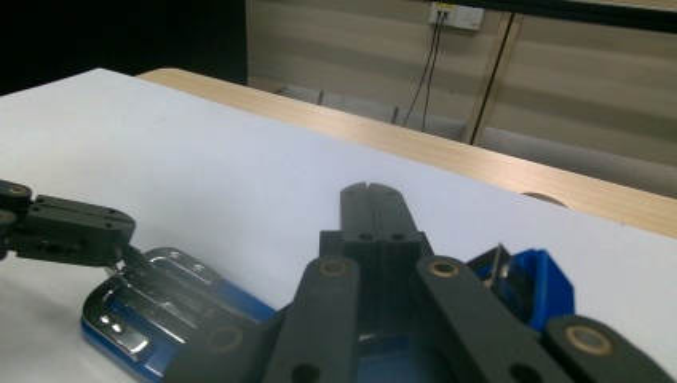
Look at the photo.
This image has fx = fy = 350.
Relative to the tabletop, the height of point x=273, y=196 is 0.0 inches.
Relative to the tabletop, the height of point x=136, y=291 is 0.9 inches.
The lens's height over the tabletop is 6.5 inches.
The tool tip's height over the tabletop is 3.6 inches.
